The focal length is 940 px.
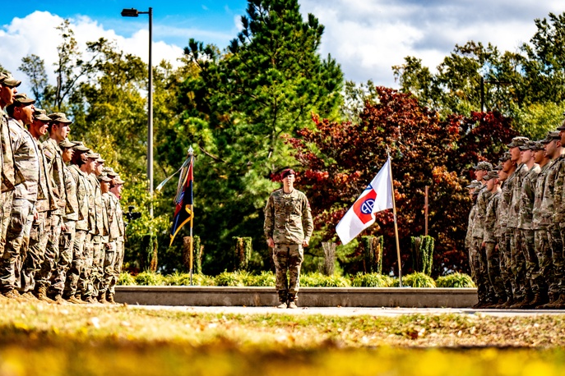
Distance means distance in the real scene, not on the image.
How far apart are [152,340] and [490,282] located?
17.2 m

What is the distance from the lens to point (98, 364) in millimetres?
2476

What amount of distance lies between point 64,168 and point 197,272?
15.3 meters

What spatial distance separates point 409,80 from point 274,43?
14084 mm

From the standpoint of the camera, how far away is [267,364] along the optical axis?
2.58 metres

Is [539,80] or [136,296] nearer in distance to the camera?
[136,296]

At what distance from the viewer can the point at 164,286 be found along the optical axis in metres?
23.3

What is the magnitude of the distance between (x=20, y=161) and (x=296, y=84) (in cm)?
2794

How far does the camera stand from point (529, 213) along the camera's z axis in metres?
17.3

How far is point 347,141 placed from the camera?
1395 inches

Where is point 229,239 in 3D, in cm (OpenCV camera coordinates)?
(-226, 221, 4038)

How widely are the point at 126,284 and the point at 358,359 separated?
84.6ft

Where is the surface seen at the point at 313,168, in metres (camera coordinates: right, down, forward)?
(1.19, -0.73, 35.72)

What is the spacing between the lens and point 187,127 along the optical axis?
44378 mm

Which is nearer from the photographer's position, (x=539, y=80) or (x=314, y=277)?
(x=314, y=277)

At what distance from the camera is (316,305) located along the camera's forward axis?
891 inches

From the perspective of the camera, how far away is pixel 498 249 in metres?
19.9

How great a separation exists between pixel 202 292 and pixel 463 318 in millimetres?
12805

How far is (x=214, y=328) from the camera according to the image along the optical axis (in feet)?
22.6

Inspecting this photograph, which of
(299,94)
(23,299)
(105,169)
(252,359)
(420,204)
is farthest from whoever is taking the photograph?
(299,94)

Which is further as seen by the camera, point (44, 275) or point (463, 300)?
point (463, 300)

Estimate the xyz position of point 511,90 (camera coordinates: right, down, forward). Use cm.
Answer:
(1329, -565, 5439)

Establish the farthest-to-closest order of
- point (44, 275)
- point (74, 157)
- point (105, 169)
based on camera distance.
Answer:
point (105, 169) > point (74, 157) > point (44, 275)
